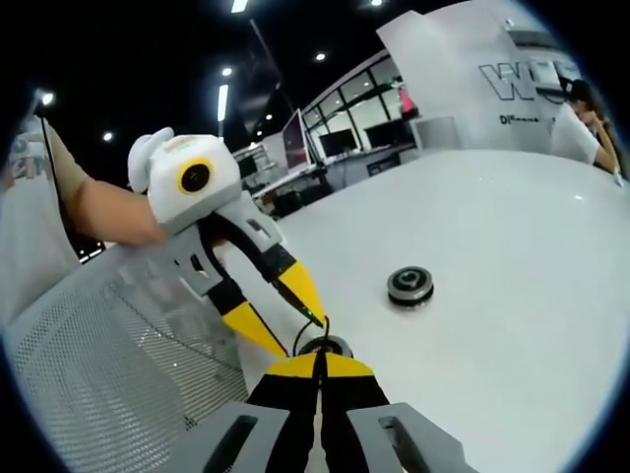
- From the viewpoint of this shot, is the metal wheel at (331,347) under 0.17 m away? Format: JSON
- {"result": true}
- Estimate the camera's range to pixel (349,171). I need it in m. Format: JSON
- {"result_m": 2.058}
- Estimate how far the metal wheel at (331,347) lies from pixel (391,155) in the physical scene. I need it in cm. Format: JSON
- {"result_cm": 219.7}
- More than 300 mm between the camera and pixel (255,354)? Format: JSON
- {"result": false}
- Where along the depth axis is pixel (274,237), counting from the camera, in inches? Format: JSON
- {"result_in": 6.1}
